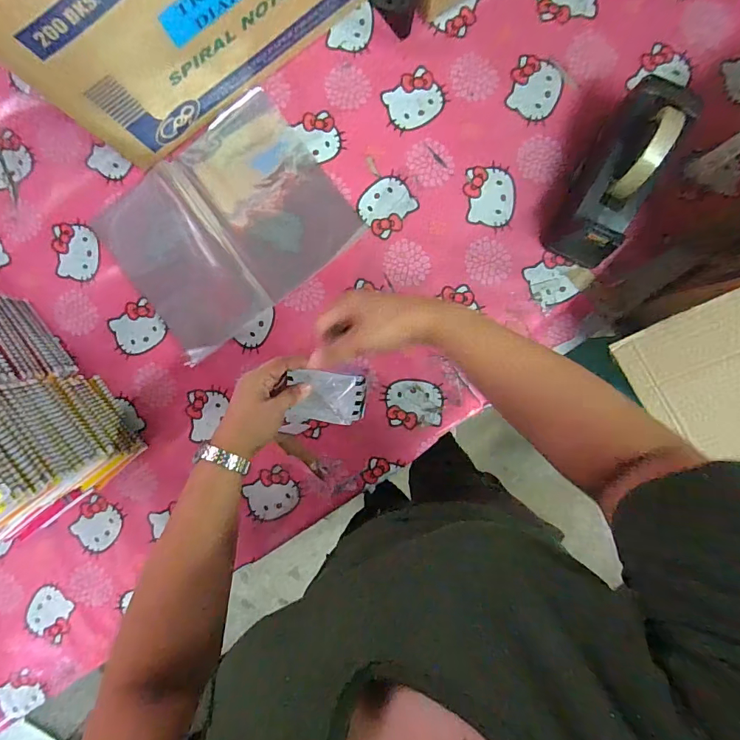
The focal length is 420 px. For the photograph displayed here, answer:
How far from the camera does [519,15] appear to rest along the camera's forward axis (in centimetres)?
58.9

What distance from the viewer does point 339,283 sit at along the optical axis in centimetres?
61.5

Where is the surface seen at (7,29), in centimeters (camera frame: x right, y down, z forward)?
(-30.2, -28.3, 34.7)

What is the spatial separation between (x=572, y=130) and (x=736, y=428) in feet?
1.41

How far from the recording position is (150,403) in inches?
24.54

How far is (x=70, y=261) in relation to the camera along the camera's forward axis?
0.62 metres

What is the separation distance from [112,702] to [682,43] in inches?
38.20

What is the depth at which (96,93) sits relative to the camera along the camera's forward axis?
451 mm

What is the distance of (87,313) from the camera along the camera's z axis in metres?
0.62

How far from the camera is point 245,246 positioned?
61.1cm

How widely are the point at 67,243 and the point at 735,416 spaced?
0.90m

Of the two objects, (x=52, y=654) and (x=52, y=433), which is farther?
(x=52, y=654)

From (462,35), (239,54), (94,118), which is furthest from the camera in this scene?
(462,35)

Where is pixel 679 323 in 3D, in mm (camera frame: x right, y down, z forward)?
(342, -51, 478)

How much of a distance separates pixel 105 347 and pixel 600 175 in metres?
0.71

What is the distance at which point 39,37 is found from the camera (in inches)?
14.45

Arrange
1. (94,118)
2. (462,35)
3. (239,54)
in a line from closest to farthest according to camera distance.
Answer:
(94,118), (239,54), (462,35)

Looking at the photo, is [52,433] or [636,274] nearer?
[52,433]

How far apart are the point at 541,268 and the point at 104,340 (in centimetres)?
64.6

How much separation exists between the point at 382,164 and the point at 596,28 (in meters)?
0.34

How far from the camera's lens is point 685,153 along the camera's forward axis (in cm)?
58.6

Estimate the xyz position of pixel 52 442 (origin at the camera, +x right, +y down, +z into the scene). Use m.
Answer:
(-0.370, 0.084, 0.485)

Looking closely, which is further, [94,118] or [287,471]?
[287,471]
